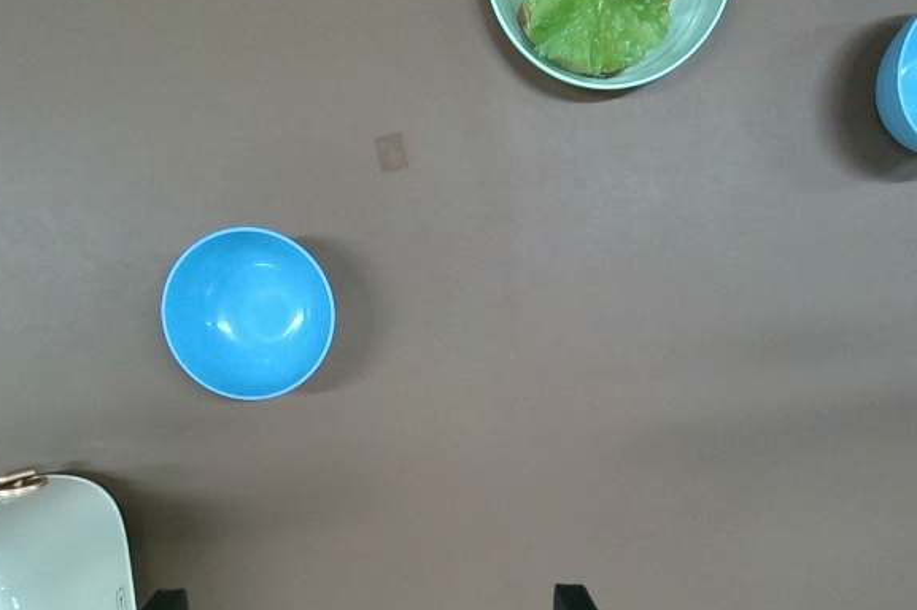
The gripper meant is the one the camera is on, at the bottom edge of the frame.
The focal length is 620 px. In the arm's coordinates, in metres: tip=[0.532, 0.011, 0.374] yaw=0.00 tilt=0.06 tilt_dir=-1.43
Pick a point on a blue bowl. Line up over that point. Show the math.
Blue bowl: at (247, 302)
Going straight down, the gripper lands at: (397, 371)
Error right in the image ≈ -0.126 m
Error up in the image ≈ 0.064 m
Image right, in the arm's axes = (cos(yaw), sin(yaw)) = (cos(0.00), sin(0.00)) = (1.000, 0.000)
Image up, in the arm's axes = (-sin(yaw), cos(yaw)) = (0.000, 1.000)
Move = error right × image right + error up × image up = -0.126 × (1.000, 0.000) + 0.064 × (0.000, 1.000) = (-0.126, 0.064) m
Goal = tip + move = (0.532, 0.011) + (-0.126, 0.064) = (0.406, 0.075) m
Length of the move = √((-0.126)² + 0.064²) = 0.141 m
Lined up to begin with (within 0.02 m)? 0.141 ≥ 0.02, so no
